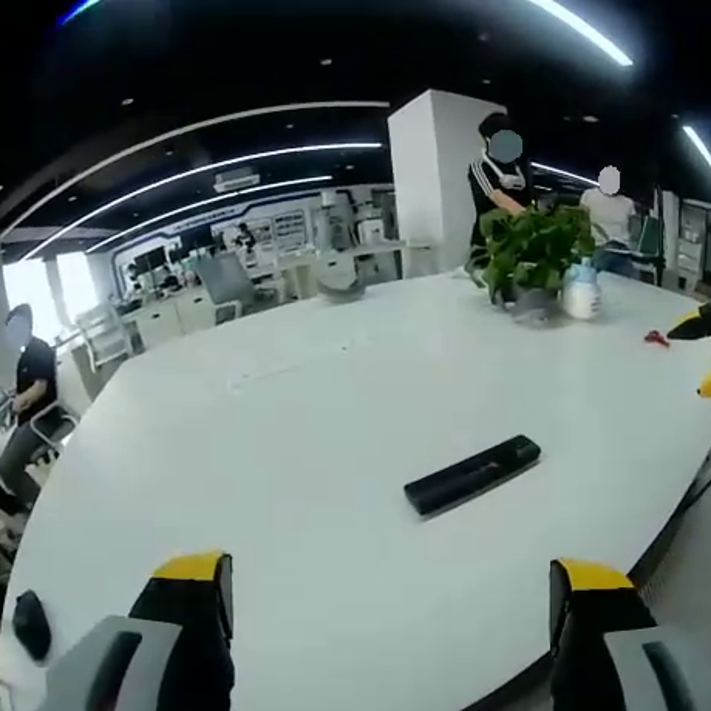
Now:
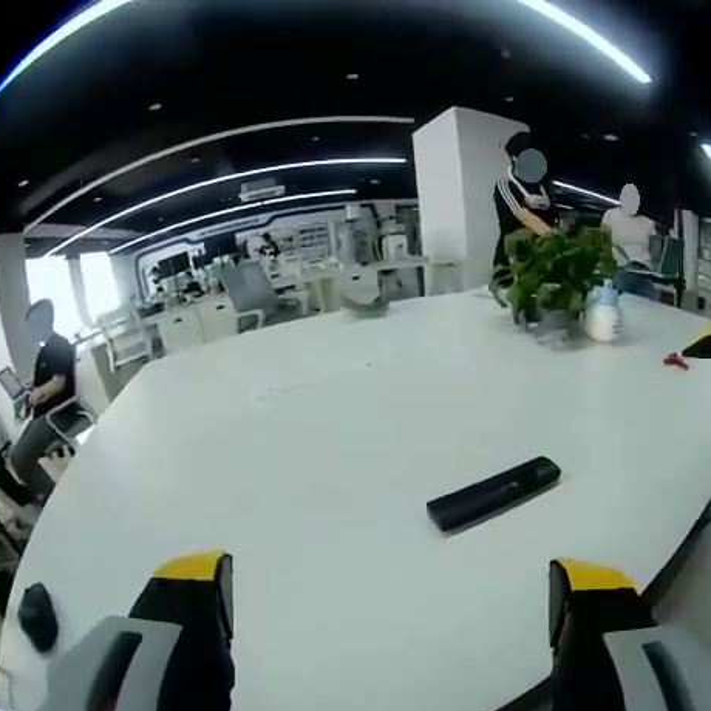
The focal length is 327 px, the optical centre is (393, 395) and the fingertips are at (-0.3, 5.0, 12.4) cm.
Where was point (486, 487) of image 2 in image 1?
[465, 467]
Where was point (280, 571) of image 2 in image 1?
[265, 561]
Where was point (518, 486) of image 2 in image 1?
[497, 466]
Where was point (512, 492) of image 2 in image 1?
[491, 472]
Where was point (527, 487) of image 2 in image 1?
[507, 467]
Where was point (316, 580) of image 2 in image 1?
[298, 569]
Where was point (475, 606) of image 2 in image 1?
[458, 591]
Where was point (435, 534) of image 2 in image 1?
[413, 517]
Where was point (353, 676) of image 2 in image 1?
[339, 666]
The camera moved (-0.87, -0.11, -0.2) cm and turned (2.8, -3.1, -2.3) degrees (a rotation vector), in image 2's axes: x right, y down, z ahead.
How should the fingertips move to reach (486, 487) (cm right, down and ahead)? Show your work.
Same point in image 1: (465, 467)
Lens distortion: small
Corrected for the turn = (465, 467) rotated by (-2.8, 3.1, 2.3) degrees = (481, 488)
Disparity in x = 481 - 486 = -5 px, too small to triangulate
Estimated depth ~ 31.4 cm
Right of the camera ~ 9.4 cm
Down from the camera ~ 9.2 cm
From the fingertips = (right, down, depth) - fingertips = (9.4, 9.2, 31.4) - (-0.3, 5.0, 12.4) = (9.7, 4.2, 19.0) cm
Between the fingers? no
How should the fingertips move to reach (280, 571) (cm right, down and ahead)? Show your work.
Same point in image 1: (265, 561)
Lens distortion: too large to triangulate
Estimated depth ~ 25.3 cm
Right of the camera ~ -10.3 cm
Down from the camera ~ 15.9 cm
From the fingertips = (right, down, depth) - fingertips = (-10.3, 15.9, 25.3) - (-0.3, 5.0, 12.4) = (-10.0, 10.9, 12.9) cm
Between the fingers? no
